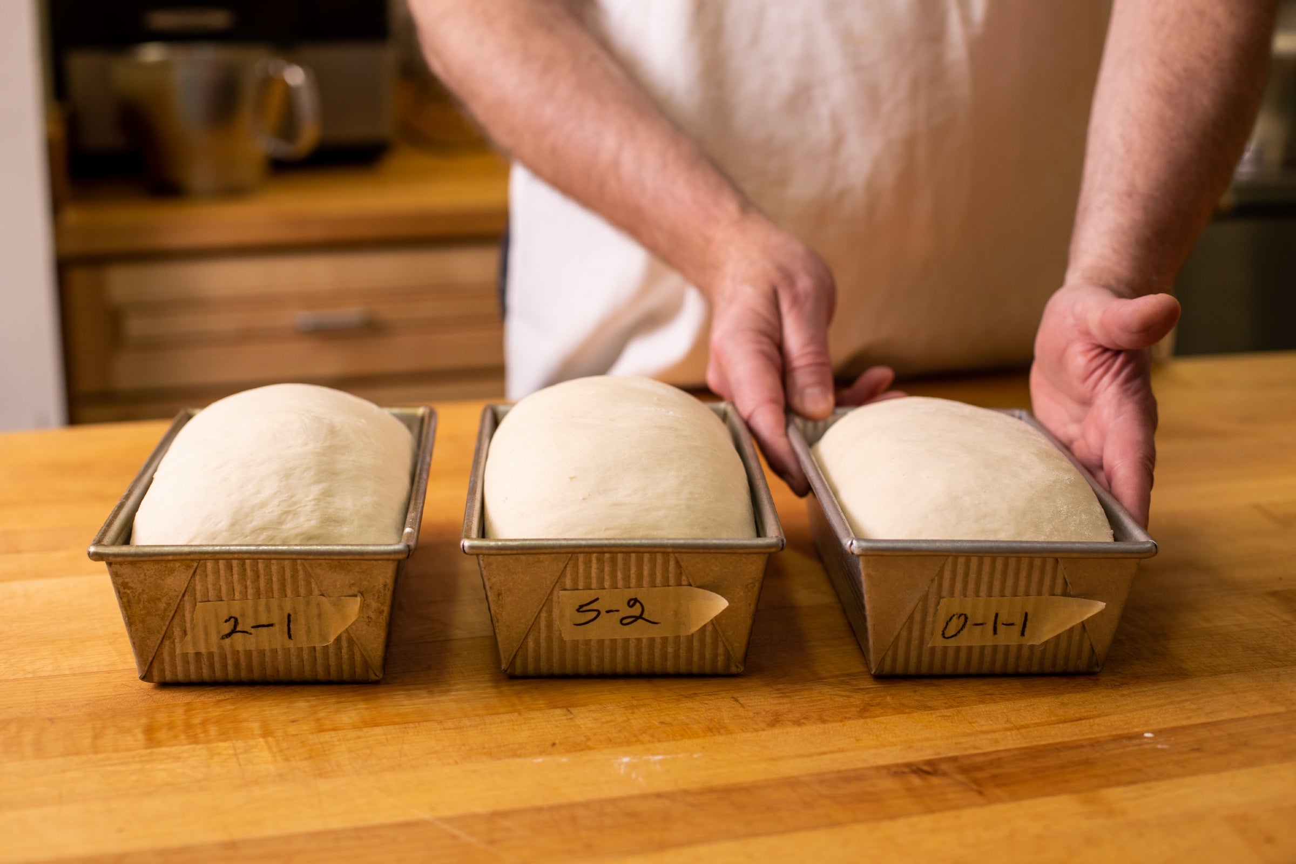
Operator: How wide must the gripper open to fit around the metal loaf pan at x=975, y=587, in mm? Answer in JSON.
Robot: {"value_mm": 121}
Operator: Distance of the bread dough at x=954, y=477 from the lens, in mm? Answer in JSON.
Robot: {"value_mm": 662}
